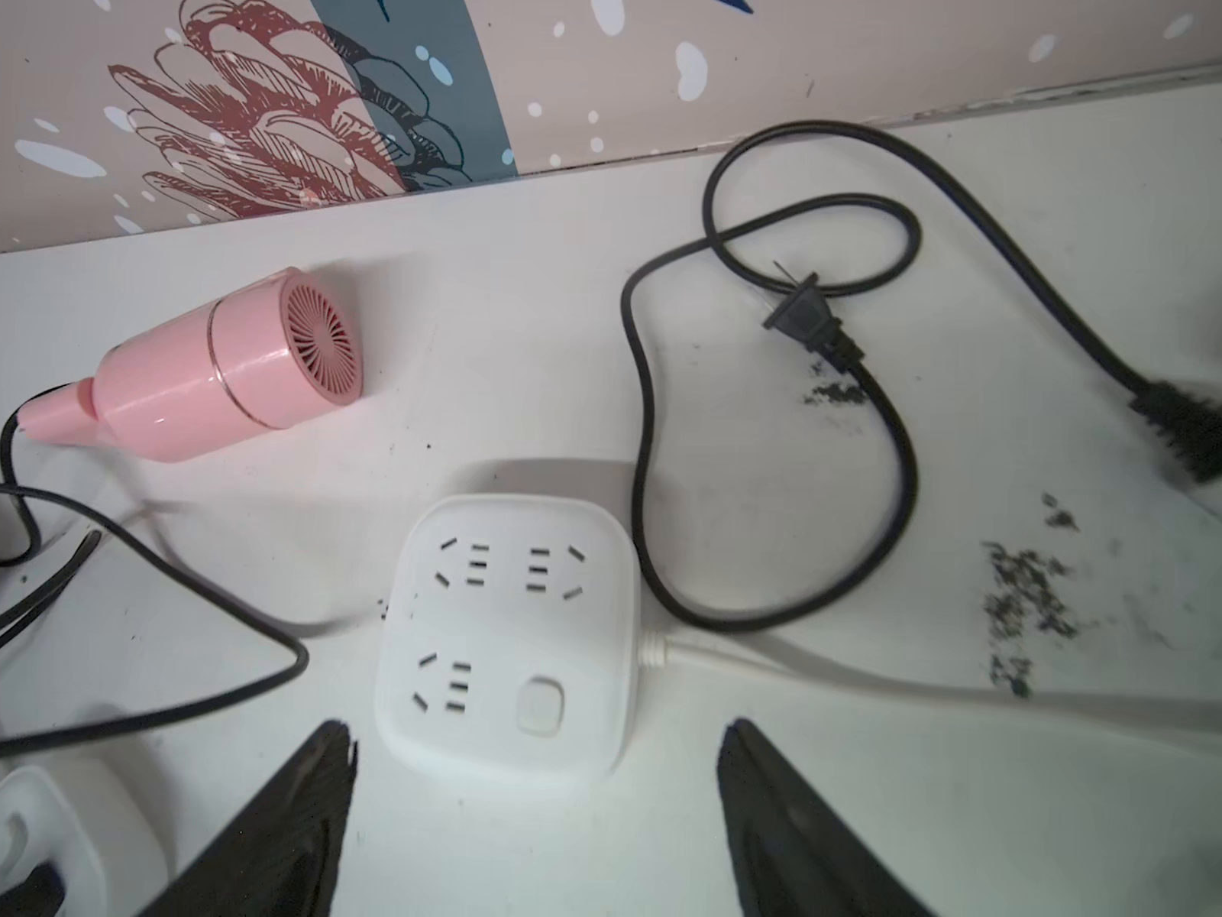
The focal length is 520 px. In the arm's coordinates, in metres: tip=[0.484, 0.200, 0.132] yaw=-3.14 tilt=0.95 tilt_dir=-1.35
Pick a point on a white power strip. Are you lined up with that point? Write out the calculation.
White power strip: at (505, 673)
Going straight down, the gripper lands at: (614, 737)
Error right in the picture: about -0.038 m
Error up in the picture: about 0.019 m
Picture right, in the arm's axes = (cos(yaw), sin(yaw)) = (cos(-3.14), sin(-3.14)) = (-1.000, -0.002)
Picture up, in the arm's axes = (-sin(yaw), cos(yaw)) = (0.002, -1.000)
Move = error right * picture right + error up * picture up = -0.038 * (-1.000, -0.002) + 0.019 * (0.002, -1.000) = (0.038, -0.019) m
New position = tip + move = (0.484, 0.200) + (0.038, -0.019) = (0.522, 0.181) m
Length of the move = sqrt(0.038^2 + (-0.019)^2) = 0.042 m
Lined up (within 0.02 m)? 0.042 >= 0.02, so no
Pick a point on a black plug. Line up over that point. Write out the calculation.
Black plug: at (801, 316)
Going straight down, the gripper lands at: (614, 737)
Error right in the picture: about 0.087 m
Error up in the picture: about 0.150 m
Picture right, in the arm's axes = (cos(yaw), sin(yaw)) = (cos(-3.14), sin(-3.14)) = (-1.000, -0.002)
Picture up, in the arm's axes = (-sin(yaw), cos(yaw)) = (0.002, -1.000)
Move = error right * picture right + error up * picture up = 0.087 * (-1.000, -0.002) + 0.150 * (0.002, -1.000) = (-0.087, -0.150) m
New position = tip + move = (0.484, 0.200) + (-0.087, -0.150) = (0.397, 0.050) m
Length of the move = sqrt((-0.087)^2 + (-0.150)^2) = 0.173 m
Lined up already (within 0.02 m)? 0.173 >= 0.02, so no
